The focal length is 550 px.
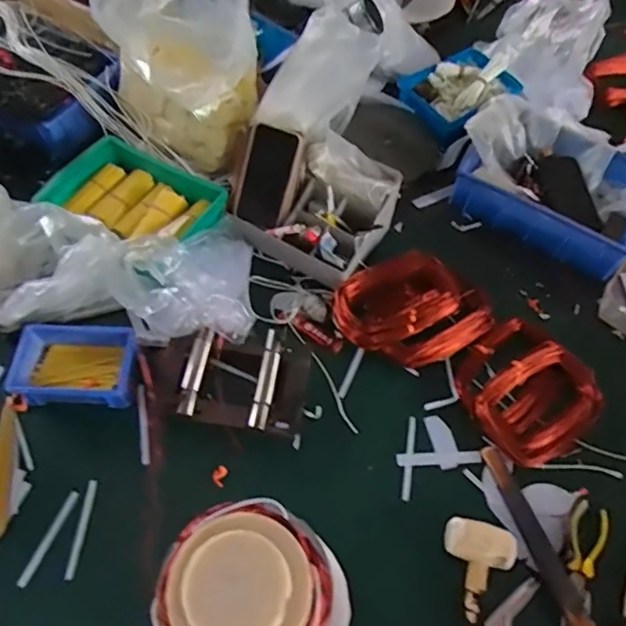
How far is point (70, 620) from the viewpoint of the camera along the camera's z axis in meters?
0.609

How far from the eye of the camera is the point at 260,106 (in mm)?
820

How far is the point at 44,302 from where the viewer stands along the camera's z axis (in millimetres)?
712

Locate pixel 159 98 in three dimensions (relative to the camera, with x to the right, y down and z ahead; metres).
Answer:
(-0.245, -0.342, 0.871)

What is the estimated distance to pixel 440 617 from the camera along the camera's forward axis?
2.021 feet

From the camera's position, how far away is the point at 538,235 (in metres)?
0.881

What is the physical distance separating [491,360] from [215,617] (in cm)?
52.8

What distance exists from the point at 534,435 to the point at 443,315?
0.653 feet

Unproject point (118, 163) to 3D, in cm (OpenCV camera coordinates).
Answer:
(-30.4, -23.4, 85.7)

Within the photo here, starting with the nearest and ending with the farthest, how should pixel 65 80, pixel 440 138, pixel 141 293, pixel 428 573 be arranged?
pixel 428 573
pixel 141 293
pixel 65 80
pixel 440 138

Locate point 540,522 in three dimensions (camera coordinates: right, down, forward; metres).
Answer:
(0.280, 0.258, 0.677)

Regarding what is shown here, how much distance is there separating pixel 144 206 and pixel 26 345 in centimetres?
26.6

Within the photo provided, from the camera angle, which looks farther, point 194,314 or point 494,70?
point 494,70

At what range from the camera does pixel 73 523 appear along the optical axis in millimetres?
655

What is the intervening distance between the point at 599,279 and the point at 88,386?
2.488ft

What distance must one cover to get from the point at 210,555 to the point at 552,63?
1.059 metres

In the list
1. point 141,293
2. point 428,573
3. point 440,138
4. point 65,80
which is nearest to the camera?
point 428,573

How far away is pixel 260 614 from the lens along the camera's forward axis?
0.398 m

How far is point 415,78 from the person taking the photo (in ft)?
3.327

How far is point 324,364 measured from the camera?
2.509ft

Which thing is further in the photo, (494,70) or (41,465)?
(494,70)

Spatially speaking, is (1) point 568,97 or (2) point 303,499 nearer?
(2) point 303,499

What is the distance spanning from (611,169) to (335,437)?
65.7 cm
